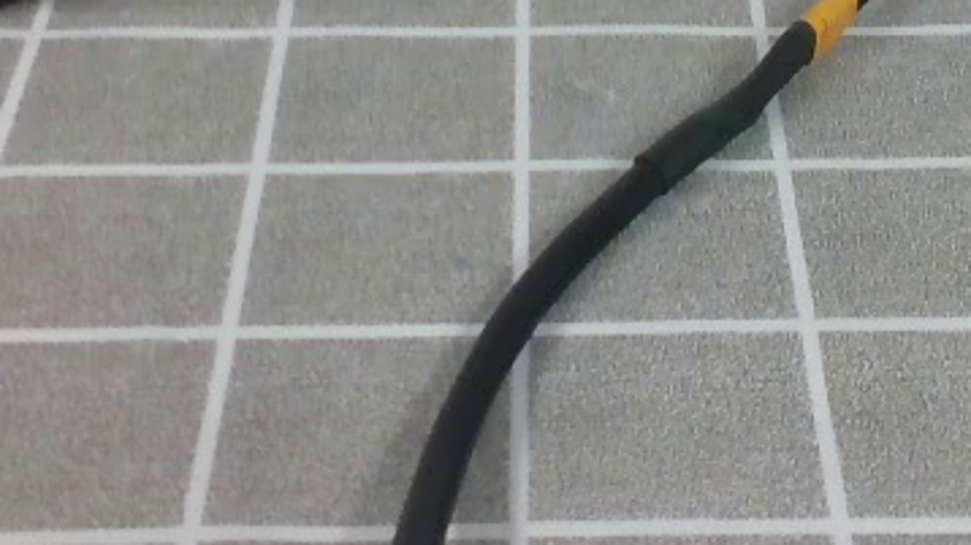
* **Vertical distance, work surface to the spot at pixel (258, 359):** 0.000 m.
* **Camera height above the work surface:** 0.214 m.
